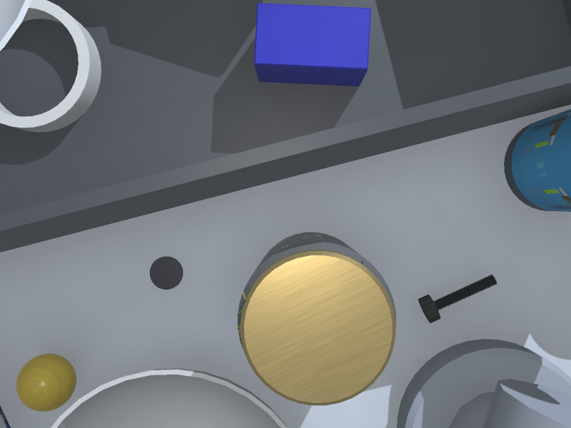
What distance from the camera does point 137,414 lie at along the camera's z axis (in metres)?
0.416

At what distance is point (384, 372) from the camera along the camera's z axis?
0.424 m

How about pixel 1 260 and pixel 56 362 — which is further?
pixel 1 260

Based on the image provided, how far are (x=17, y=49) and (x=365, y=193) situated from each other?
0.912 feet

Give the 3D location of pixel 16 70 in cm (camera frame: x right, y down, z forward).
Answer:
(-19.9, -10.6, 42.4)

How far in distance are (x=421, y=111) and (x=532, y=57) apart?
214mm

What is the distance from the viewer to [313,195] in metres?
0.424

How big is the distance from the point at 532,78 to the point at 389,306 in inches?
4.82

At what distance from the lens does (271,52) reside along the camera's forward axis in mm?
368

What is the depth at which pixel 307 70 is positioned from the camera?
377mm

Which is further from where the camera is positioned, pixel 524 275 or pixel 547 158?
pixel 524 275

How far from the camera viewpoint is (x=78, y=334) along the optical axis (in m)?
0.429

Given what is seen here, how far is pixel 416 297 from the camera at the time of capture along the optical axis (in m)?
0.423

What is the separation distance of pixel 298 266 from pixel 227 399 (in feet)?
0.567

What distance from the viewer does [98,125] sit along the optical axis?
1.390 feet

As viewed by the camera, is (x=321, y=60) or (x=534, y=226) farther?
(x=534, y=226)

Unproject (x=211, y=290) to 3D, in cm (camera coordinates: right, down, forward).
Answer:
(-5.5, 5.7, 42.6)
